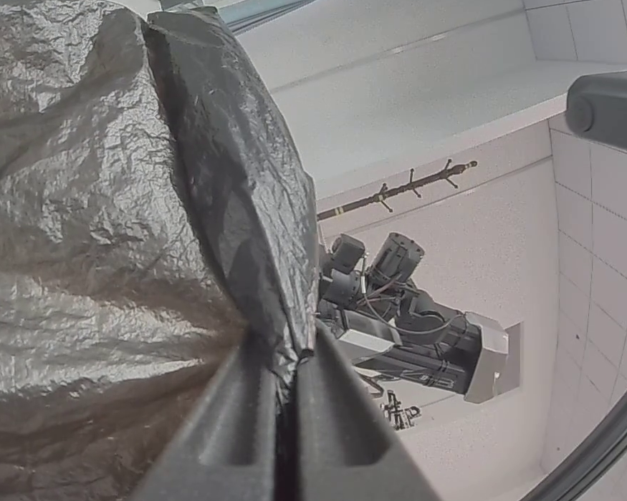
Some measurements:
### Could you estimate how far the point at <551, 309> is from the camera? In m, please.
5.026

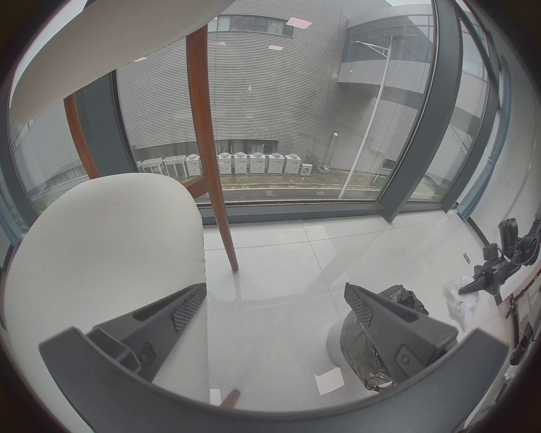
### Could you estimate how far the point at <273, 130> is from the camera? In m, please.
0.513

